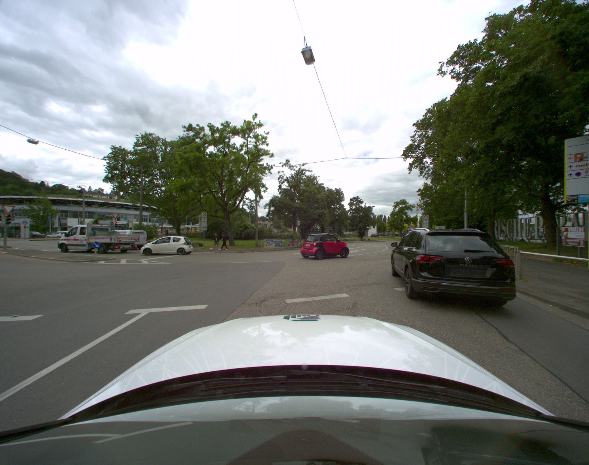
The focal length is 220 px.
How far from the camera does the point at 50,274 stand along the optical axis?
871cm

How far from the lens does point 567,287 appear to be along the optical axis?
5827mm

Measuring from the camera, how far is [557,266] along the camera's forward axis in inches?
361

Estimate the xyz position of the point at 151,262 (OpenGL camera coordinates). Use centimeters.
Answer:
(-795, -166, -1191)

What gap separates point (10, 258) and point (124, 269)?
1136 centimetres

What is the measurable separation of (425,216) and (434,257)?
27.3 metres

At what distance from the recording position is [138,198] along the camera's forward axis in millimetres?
34599

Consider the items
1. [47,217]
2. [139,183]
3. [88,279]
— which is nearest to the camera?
[88,279]

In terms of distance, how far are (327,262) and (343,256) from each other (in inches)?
133

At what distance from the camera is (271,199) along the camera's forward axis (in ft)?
94.9

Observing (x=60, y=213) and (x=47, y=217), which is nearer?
(x=47, y=217)

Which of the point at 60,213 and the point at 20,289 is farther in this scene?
the point at 60,213

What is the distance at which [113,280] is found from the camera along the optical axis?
24.0 feet

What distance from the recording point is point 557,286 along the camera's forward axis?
19.6 feet

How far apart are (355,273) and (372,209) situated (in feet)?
182

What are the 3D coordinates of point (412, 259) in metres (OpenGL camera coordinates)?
(2.45, -0.60, -4.74)

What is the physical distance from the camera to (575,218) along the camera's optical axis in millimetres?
15984

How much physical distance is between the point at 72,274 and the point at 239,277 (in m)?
6.88

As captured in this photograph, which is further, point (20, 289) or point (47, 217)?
point (47, 217)

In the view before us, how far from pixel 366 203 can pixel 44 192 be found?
97.5 metres

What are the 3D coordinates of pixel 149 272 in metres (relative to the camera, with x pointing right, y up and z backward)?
(-6.06, -1.65, -8.95)

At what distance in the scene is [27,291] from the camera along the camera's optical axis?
5985 millimetres

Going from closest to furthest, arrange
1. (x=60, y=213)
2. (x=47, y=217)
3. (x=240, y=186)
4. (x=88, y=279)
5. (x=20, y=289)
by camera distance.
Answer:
(x=20, y=289), (x=88, y=279), (x=240, y=186), (x=47, y=217), (x=60, y=213)
